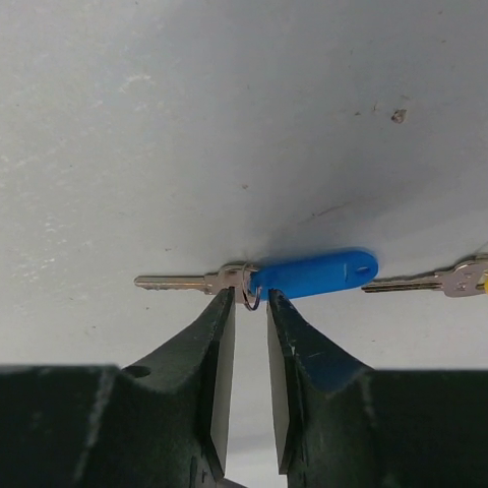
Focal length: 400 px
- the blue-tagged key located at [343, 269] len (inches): 1.9
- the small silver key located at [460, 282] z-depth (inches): 6.1
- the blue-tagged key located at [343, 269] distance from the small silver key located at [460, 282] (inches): 1.9
